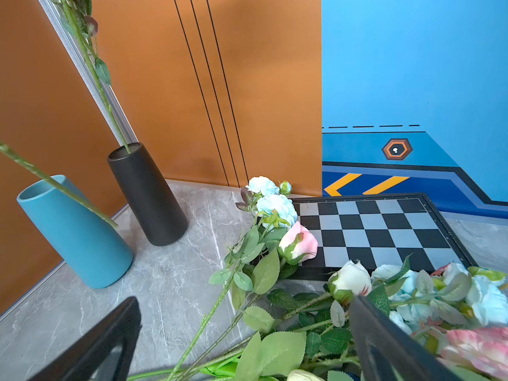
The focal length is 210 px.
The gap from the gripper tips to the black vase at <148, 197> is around 383 millimeters.
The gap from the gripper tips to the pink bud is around 246 millimeters.
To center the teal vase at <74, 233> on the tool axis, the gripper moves 295 millimeters left and 146 millimeters down.
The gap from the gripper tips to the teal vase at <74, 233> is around 402 millimeters.
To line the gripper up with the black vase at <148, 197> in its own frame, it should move 195 millimeters left and 122 millimeters down.
